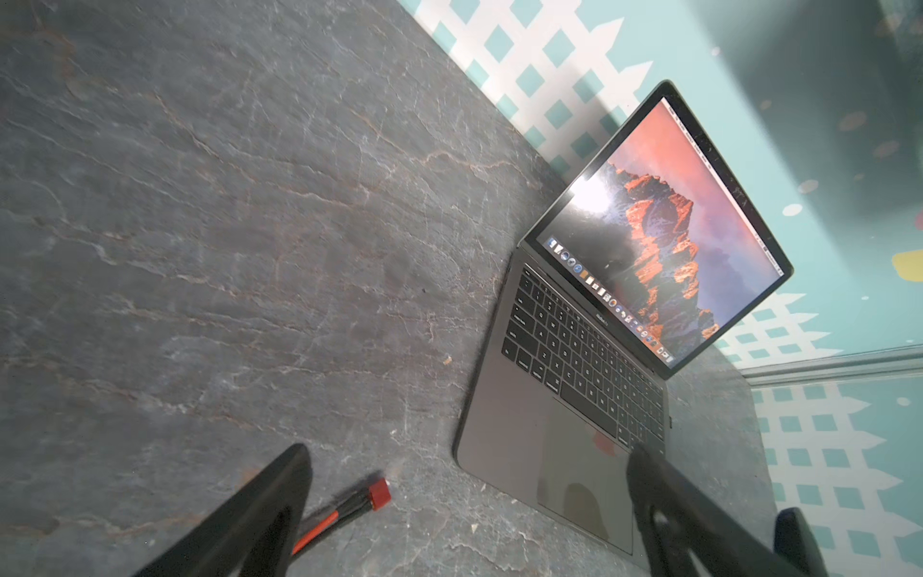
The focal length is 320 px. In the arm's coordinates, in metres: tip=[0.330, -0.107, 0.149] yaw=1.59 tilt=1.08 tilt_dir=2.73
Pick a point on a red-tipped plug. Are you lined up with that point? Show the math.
Red-tipped plug: pixel (380, 495)
Spot straight below the gripper: (327, 457)
Error right in the picture ≈ 0.032 m
Error up in the picture ≈ -0.020 m
Picture right, in the arm's axes = (cos(yaw), sin(yaw)) = (cos(1.59), sin(1.59)) = (-0.019, 1.000)
Picture up, in the arm's axes = (-sin(yaw), cos(yaw)) = (-1.000, -0.019)
Move = error right × picture right + error up × picture up = 0.032 × (-0.019, 1.000) + (-0.020) × (-1.000, -0.019) = (0.019, 0.032) m
Target = tip + move = (0.330, -0.107) + (0.019, 0.032) = (0.349, -0.075) m
Length of the move = √(0.019² + 0.032²) = 0.037 m
Lined up (within 0.02 m)? 0.037 ≥ 0.02, so no
